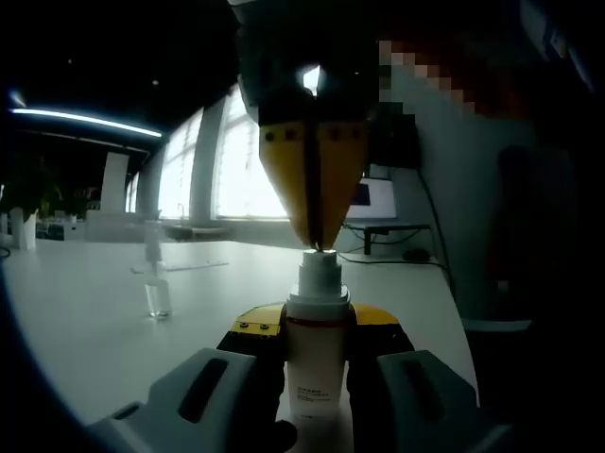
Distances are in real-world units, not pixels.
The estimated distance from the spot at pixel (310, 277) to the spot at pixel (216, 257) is 68.4 cm.
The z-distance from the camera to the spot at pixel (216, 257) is 67.2 cm.
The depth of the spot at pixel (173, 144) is 314.3 cm.
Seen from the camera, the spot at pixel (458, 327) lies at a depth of 16.5 cm.
